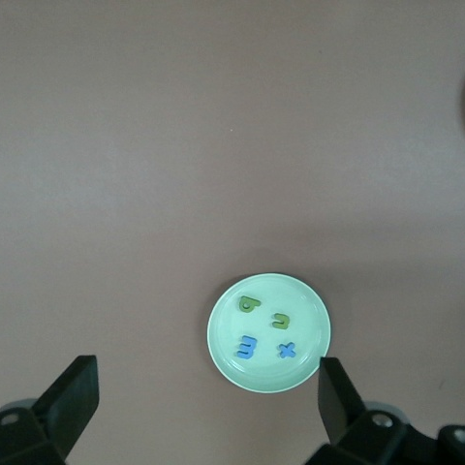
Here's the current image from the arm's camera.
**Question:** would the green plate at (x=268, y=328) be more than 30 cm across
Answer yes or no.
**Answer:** no

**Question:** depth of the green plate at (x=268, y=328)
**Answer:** 62.6 cm

